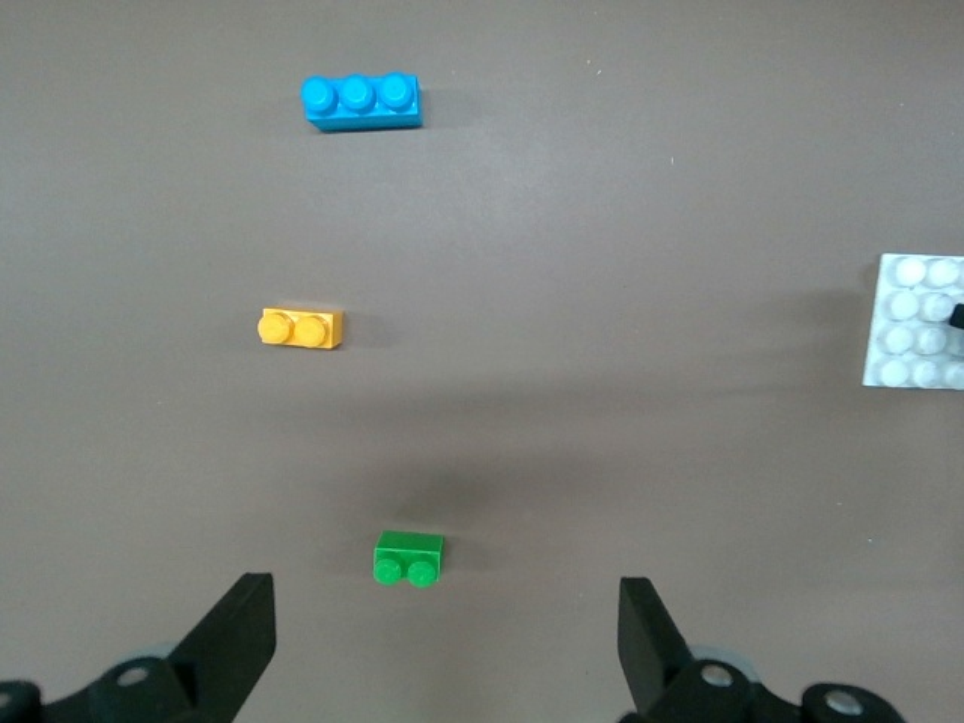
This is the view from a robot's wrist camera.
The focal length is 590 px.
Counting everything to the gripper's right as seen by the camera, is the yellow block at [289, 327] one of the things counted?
no
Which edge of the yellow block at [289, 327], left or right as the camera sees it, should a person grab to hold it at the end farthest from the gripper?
left
